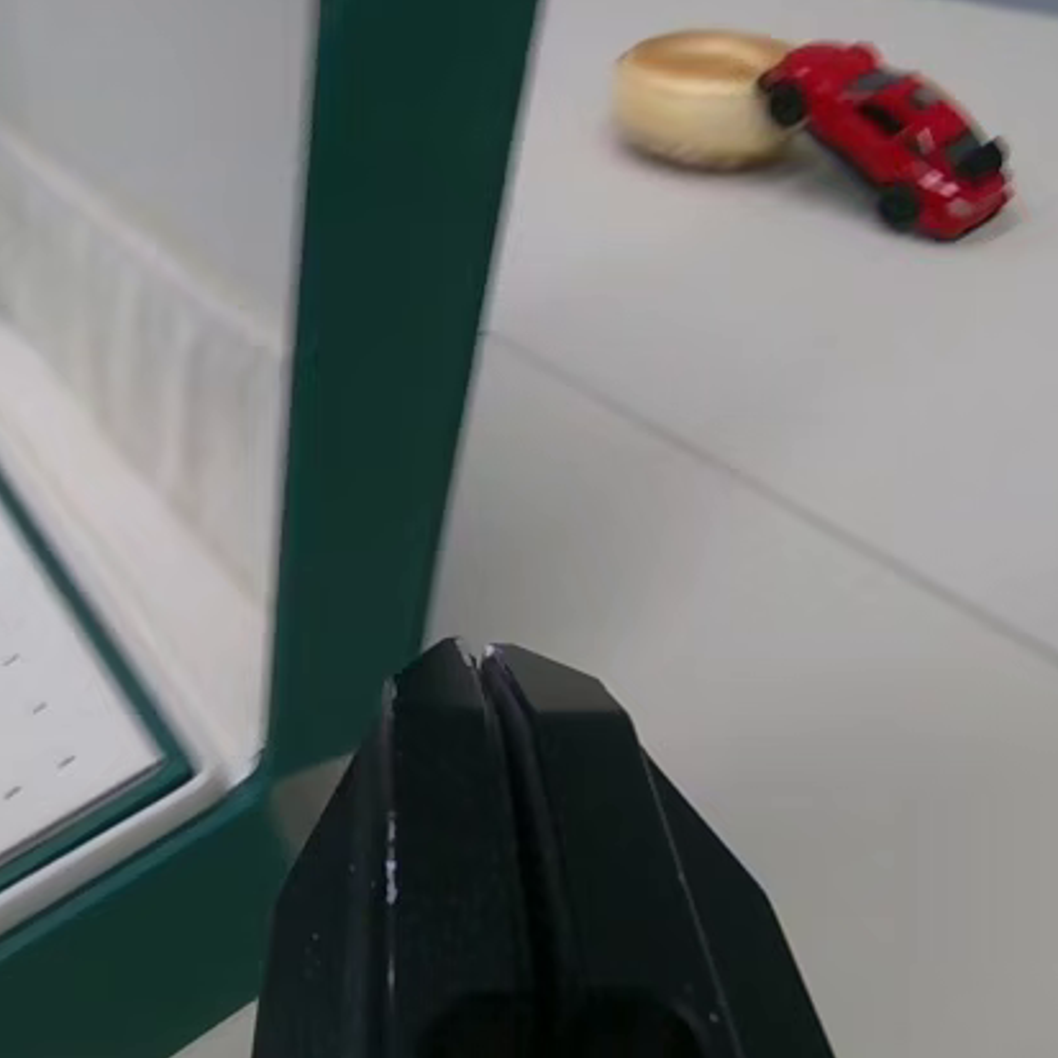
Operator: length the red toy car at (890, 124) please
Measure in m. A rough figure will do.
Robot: around 0.10 m
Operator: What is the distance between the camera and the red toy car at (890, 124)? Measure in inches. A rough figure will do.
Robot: around 14 in
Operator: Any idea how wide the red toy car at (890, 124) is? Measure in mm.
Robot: around 40 mm
